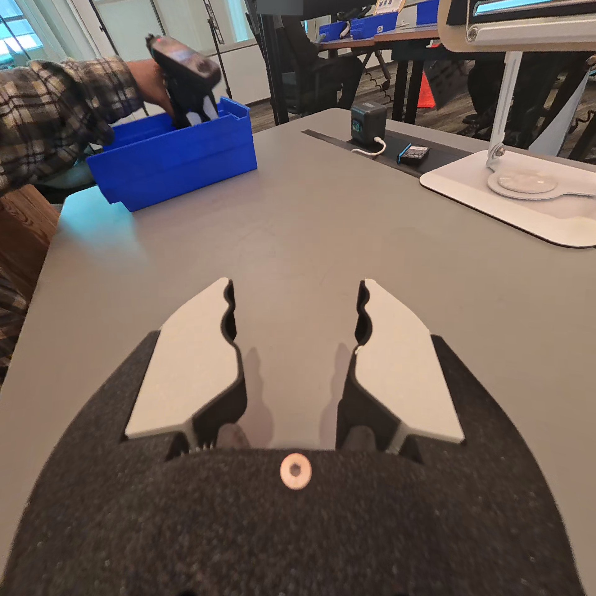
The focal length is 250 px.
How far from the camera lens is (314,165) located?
1.616ft

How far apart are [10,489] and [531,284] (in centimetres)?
46.0

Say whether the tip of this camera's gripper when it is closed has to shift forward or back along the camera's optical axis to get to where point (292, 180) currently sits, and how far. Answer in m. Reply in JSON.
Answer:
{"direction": "forward", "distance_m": 0.320}

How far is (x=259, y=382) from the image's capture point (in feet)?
0.692

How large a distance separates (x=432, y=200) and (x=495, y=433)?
36.4 centimetres

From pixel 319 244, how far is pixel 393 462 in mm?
292

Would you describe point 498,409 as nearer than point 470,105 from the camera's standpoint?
Yes

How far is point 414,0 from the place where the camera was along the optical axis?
14.082ft

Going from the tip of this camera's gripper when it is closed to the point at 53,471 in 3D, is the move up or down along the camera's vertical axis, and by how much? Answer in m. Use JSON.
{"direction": "down", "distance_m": 0.045}

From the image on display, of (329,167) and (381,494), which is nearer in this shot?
(381,494)

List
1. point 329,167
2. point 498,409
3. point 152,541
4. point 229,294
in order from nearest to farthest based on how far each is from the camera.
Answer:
point 152,541 < point 498,409 < point 229,294 < point 329,167

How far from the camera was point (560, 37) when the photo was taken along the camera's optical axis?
218 millimetres

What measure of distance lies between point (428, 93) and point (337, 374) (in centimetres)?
414.8

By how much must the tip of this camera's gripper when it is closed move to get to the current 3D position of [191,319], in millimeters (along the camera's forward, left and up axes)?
(-49, 40, -17)

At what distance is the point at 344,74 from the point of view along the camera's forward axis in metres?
2.142

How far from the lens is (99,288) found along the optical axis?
33.2 centimetres

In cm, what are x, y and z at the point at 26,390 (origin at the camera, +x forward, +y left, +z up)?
(24.2, 26.3, -8.9)

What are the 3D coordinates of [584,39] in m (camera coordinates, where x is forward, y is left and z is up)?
(0.210, -0.241, 0.217)

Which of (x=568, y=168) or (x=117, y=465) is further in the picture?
(x=568, y=168)

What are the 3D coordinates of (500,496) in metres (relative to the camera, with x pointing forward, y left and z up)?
(0.050, -0.040, -0.039)

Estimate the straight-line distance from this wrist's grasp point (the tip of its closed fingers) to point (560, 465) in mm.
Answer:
189

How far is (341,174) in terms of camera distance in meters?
0.447

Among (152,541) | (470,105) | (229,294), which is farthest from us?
(470,105)

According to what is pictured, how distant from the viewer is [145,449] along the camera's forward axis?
56 mm

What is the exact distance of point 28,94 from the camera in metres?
0.360

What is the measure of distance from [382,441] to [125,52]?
5421mm

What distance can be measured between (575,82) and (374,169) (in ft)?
5.671
